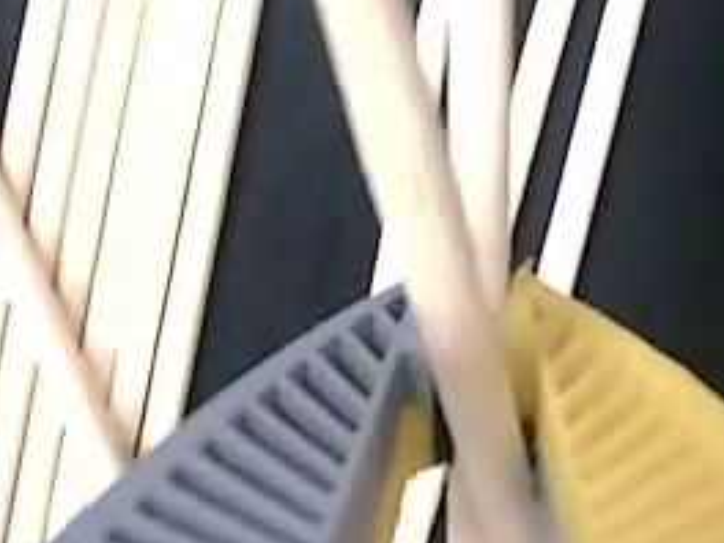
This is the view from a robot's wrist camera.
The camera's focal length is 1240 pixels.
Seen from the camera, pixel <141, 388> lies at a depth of 20.1 centimeters.
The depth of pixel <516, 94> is 18.2 centimeters.
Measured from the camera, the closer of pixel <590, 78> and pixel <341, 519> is pixel <341, 519>.
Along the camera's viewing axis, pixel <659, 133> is 18.2 centimeters out.
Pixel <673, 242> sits 18.5 centimeters from the camera.
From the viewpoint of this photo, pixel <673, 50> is 17.8 centimeters away.
